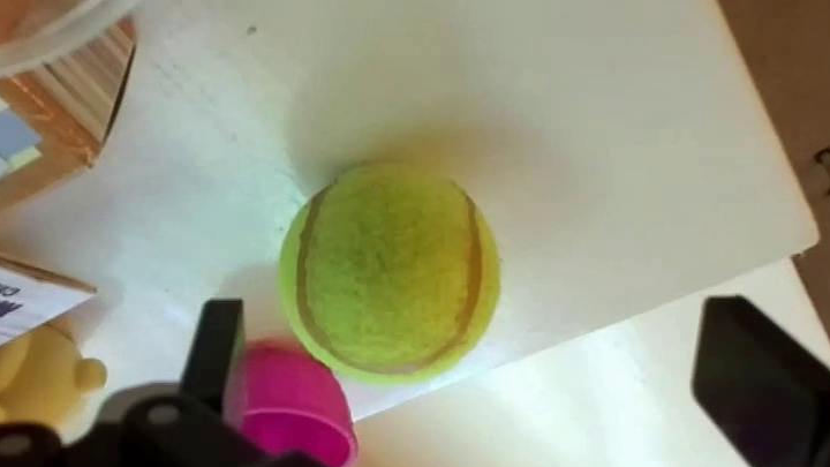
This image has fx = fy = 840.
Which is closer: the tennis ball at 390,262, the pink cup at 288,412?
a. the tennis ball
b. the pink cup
a
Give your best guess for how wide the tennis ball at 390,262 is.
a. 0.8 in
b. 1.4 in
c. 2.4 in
c
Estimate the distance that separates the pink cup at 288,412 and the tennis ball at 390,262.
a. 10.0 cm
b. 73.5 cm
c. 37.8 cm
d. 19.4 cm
a
